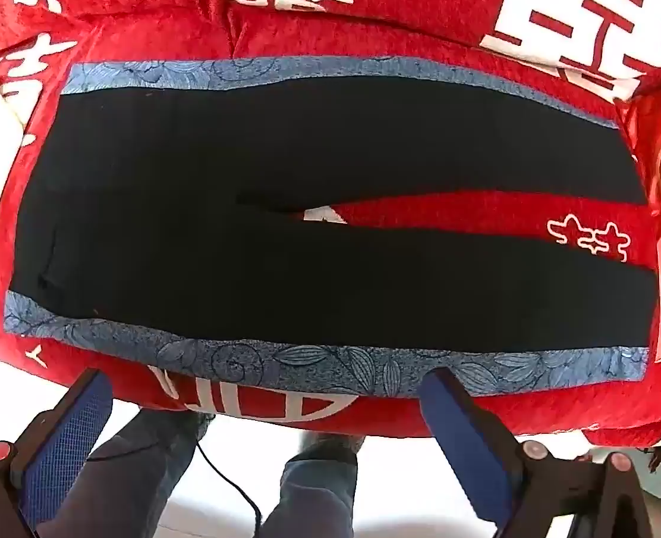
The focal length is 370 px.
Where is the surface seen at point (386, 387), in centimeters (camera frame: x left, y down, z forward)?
(-5.7, 11.3, 33.7)

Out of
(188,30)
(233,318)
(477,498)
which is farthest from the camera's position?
(188,30)

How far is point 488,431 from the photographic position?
0.08 metres

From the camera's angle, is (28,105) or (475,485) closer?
(475,485)

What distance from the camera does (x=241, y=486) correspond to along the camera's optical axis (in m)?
0.78

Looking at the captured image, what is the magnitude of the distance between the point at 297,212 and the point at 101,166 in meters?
0.23

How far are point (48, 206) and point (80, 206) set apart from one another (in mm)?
49

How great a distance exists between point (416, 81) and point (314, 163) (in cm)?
17.1

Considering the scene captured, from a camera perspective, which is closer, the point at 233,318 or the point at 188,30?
the point at 233,318

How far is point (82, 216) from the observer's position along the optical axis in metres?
0.32

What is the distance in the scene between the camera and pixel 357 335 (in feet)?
1.09

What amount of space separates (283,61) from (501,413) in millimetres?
483

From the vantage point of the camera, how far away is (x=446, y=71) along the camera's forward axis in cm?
39.2

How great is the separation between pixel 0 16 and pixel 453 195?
0.71 m

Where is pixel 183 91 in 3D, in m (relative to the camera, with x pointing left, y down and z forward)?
(0.168, -0.214, 0.376)

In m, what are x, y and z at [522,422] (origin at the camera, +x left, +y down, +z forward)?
(-0.238, 0.180, 0.370)

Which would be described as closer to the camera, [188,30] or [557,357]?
[557,357]

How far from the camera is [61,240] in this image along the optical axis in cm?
31.6

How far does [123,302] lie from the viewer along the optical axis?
317mm

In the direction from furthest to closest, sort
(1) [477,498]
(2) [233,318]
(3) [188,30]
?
(3) [188,30] → (2) [233,318] → (1) [477,498]

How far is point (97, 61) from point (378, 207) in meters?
0.44

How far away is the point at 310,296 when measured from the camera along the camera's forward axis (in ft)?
1.08

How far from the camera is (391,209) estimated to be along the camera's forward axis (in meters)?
0.36
